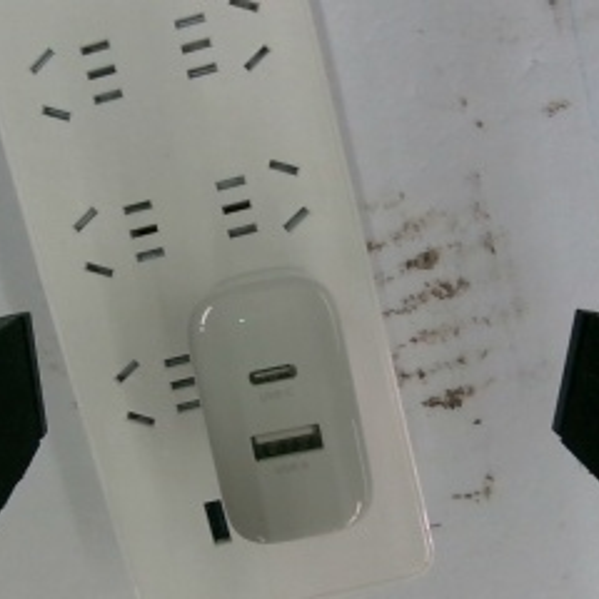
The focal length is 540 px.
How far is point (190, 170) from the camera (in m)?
0.142
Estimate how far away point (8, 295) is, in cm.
17.6
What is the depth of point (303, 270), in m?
0.144
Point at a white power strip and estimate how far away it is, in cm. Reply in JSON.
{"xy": [163, 108], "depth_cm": 14.0}
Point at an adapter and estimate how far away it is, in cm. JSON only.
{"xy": [273, 380], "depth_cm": 12.6}
